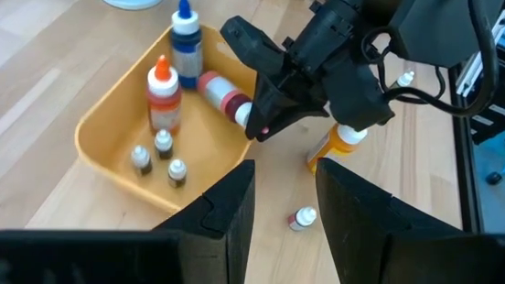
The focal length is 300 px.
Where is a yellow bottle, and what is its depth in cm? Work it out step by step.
Position in the image: (338, 143)
Opposite edges: (324, 137), (342, 154)
Span in the image = sqrt((342 - 324)**2 + (154 - 137)**2) = 25 px
True span ~ 2.8 cm
Distance = focal length * true span / span in the image = 300 * 2.8 / 25 = 33.6 cm
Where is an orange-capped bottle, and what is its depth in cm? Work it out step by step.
Position in the image: (164, 91)
Opposite edges: (147, 94), (180, 94)
Span in the image = 180 - 147 = 33 px
True span ~ 3.1 cm
Distance = focal length * true span / span in the image = 300 * 3.1 / 33 = 28.2 cm
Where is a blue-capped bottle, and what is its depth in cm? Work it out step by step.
Position in the image: (186, 35)
Opposite edges: (172, 41), (200, 40)
Span in the image = sqrt((200 - 172)**2 + (41 - 40)**2) = 28 px
True span ~ 3.0 cm
Distance = focal length * true span / span in the image = 300 * 3.0 / 28 = 32.1 cm
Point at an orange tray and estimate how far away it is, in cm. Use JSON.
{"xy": [212, 143], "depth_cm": 35.9}
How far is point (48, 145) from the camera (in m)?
0.31
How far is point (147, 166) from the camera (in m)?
0.31
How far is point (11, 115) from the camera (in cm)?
31.8
